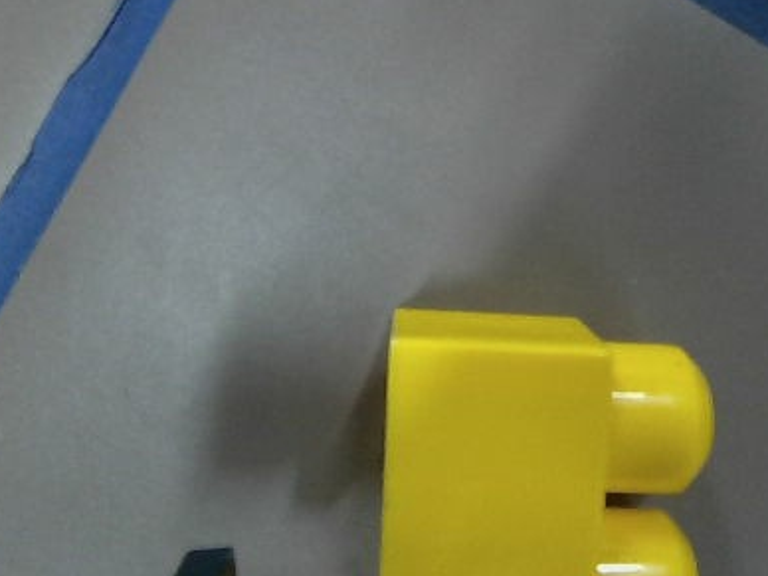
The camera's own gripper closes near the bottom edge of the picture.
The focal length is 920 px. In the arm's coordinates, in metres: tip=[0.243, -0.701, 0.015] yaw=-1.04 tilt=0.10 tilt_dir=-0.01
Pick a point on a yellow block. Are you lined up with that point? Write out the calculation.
Yellow block: pixel (523, 418)
Spot straight below the gripper: (523, 562)
Gap right in the image ≈ 0.000 m
Gap up in the image ≈ 0.027 m
Image right, in the arm's axes = (cos(yaw), sin(yaw)) = (cos(-1.04), sin(-1.04)) = (0.506, -0.862)
Image up, in the arm's axes = (-sin(yaw), cos(yaw)) = (0.862, 0.506)
Move = gap right × image right + gap up × image up = 0.000 × (0.506, -0.862) + 0.027 × (0.862, 0.506) = (0.023, 0.014) m
New position = tip + move = (0.243, -0.701) + (0.023, 0.014) = (0.266, -0.687) m
Length of the move = √(0.023² + 0.014²) = 0.027 m
Lined up (within 0.02 m)? 0.027 ≥ 0.02, so no
